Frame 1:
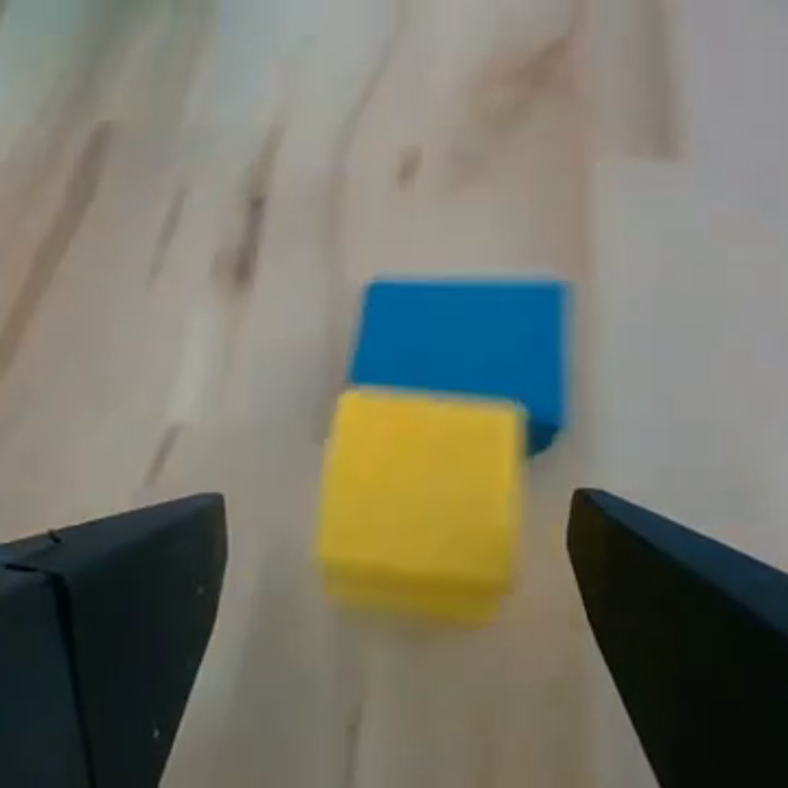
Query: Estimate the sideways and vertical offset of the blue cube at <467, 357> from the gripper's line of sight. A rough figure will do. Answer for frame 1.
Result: 1 cm right / 2 cm up
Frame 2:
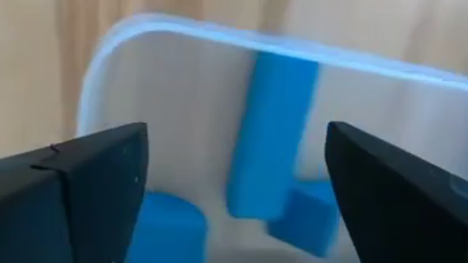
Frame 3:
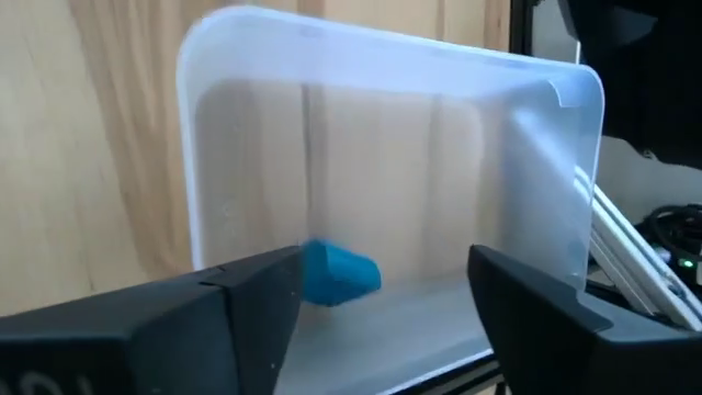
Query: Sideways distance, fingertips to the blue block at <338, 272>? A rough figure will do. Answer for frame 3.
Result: 2 cm left
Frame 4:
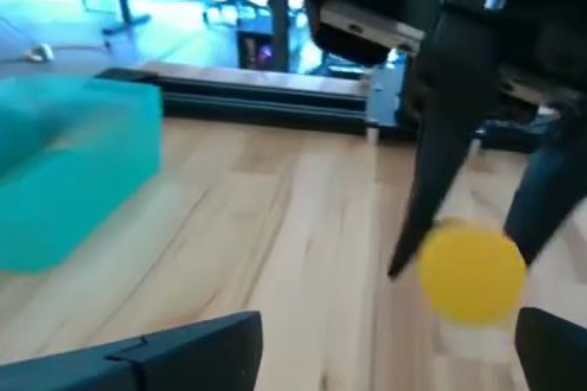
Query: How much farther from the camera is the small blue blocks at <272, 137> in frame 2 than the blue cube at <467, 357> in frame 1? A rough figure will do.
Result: 6 cm
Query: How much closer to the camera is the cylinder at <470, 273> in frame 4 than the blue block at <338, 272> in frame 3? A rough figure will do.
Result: 4 cm
